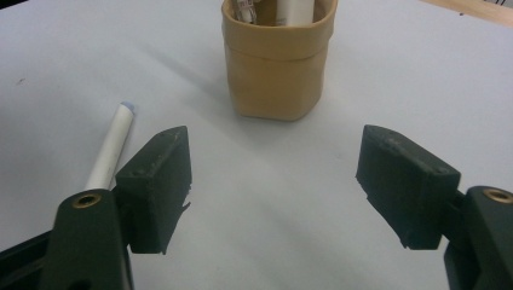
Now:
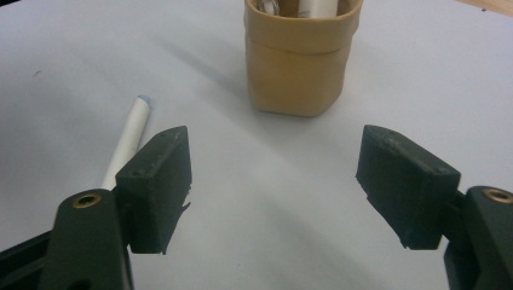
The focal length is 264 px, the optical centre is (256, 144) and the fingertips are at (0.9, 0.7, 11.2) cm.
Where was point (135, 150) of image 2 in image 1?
[121, 155]
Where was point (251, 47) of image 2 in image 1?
[230, 55]
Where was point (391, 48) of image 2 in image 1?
[371, 51]
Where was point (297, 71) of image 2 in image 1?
[275, 77]
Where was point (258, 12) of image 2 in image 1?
[235, 22]
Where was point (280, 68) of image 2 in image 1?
[258, 74]
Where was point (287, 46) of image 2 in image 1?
[264, 53]
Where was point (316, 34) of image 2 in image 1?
[291, 41]
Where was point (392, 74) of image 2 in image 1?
[372, 76]
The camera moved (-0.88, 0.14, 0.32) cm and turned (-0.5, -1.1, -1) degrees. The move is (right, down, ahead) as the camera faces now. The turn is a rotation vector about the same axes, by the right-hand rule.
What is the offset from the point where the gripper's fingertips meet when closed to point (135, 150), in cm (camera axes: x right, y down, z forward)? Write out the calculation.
In image 1: (121, 155)
Lens distortion: small
Corrected for the turn = (121, 155) rotated by (0.5, 1.1, 1) degrees = (127, 150)
Parallax in x = 127 − 135 = -8 px, too small to triangulate
Depth by eye ≈ 17.3 cm
Right of the camera = (x − centre x) × depth / focal length = (135 − 256) × 17.3 / 264 = -7.9 cm
Down from the camera = (y − centre y) × depth / focal length = (150 − 144) × 17.3 / 264 = 0.4 cm
From the fingertips = (right, down, depth) − fingertips = (-7.9, 0.4, 17.3) − (0.9, 0.7, 11.2) = (-8.8, -0.3, 6.1) cm
Between the fingers? no
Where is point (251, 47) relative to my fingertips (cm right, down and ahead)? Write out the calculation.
In image 1: (230, 55)
Lens distortion: small
Corrected for the turn = (230, 55) rotated by (0.5, 1.1, 1) degrees = (237, 52)
Parallax in x = 237 − 251 = -14 px
Pixels from centre = 237 − 256 = -19 px
Depth = (focal length × move right − pixels from centre × move ahead) / parallax = (264 × (-0.88) − (-19) × 0.32) / (-14) = (-232.32 − (-6.08)) / (-14) = -226.24 / (-14) = 16.2 cm
Right of the camera = (x − centre x) × depth / focal length = (251 − 256) × 16.2 / 264 = -0.3 cm
Down from the camera = (y − centre y) × depth / focal length = (47 − 144) × 16.2 / 264 = -6.0 cm
From the fingertips = (right, down, depth) − fingertips = (-0.3, -6.0, 16.2) − (0.9, 0.7, 11.2) = (-1.2, -6.7, 5.0) cm
Between the fingers? no
